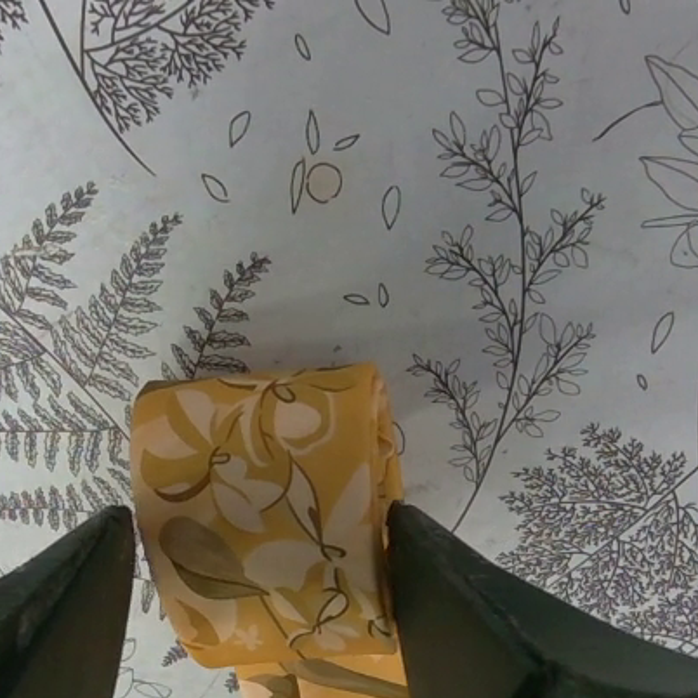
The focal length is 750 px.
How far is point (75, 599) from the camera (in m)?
0.106
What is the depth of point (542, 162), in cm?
14.3
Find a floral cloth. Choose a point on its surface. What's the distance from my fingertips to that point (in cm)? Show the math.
Where the fingertips would meet: at (258, 517), depth ≈ 14.9 cm
Floral cloth: at (268, 485), depth ≈ 13.4 cm
Forward = object depth − fingertip depth = 13.4 − 14.9 = -1.5 cm
Right of the fingertips ≈ 0.2 cm
Down from the fingertips ≈ -0.8 cm
Straight-line distance = √(forward² + right² + down²) = √((-1.5)² + 0.2² + (-0.8)²) = 1.7 cm
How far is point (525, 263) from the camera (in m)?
0.151
